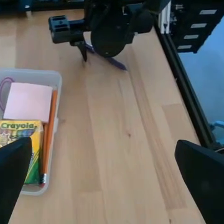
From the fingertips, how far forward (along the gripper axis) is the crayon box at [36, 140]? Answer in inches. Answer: 7
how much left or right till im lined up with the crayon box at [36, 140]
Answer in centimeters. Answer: left by 9
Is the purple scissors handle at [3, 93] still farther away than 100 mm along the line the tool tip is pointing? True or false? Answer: True.
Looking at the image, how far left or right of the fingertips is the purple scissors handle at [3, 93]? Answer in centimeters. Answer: left by 16
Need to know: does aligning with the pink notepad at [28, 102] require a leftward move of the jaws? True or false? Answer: True.
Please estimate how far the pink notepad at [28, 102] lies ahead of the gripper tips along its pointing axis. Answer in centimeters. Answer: 24
